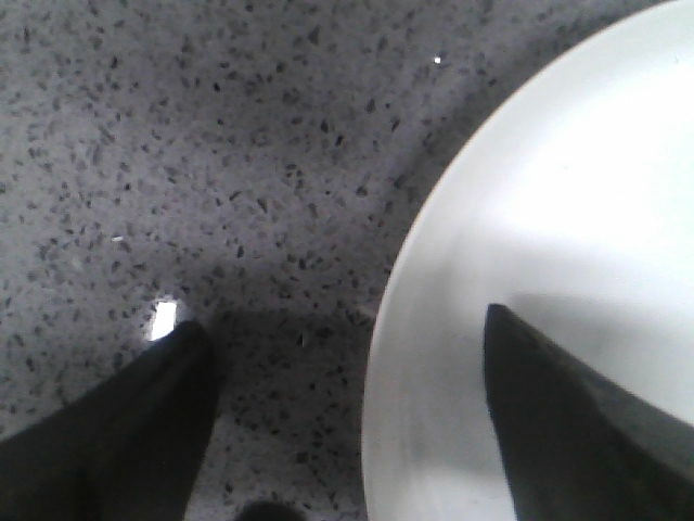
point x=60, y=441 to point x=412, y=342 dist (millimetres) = 74
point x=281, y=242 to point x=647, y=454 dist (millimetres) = 83
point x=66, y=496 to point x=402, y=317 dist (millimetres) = 74
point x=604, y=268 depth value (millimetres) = 127
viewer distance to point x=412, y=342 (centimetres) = 12.2
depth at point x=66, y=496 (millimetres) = 62
